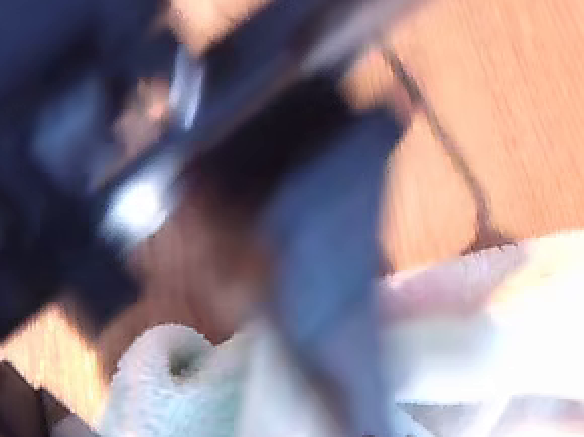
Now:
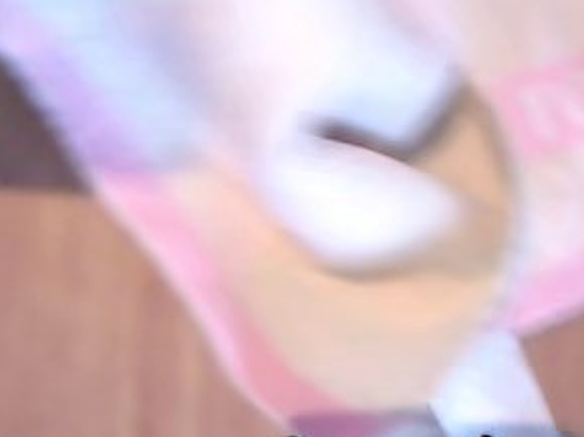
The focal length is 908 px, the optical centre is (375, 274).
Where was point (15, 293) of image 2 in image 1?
out of view
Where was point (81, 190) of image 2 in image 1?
out of view
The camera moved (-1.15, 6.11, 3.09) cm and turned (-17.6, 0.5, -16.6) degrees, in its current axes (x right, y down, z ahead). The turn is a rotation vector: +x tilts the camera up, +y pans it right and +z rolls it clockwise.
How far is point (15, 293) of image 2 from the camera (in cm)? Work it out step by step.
Match in image 1: out of view, so can't triangulate
Depth ≈ 23.8 cm
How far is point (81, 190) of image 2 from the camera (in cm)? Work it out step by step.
Match in image 1: out of view, so can't triangulate
Depth ≈ 23.9 cm
